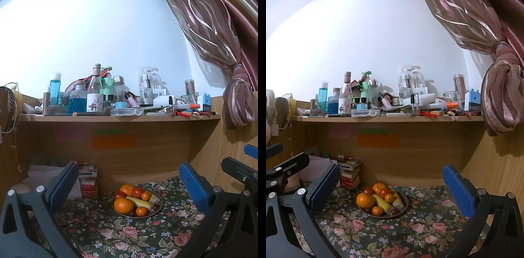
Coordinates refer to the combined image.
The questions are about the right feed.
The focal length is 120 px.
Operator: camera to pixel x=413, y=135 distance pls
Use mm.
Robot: approx. 553 millimetres
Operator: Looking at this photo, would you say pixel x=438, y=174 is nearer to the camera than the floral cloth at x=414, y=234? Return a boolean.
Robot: false
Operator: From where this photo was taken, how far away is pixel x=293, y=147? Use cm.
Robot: approx. 41 centimetres
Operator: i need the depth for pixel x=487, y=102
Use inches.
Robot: approx. 7 inches
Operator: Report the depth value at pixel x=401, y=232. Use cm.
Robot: approx. 27 centimetres
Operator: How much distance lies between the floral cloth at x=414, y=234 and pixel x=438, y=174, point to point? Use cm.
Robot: approx. 34 centimetres
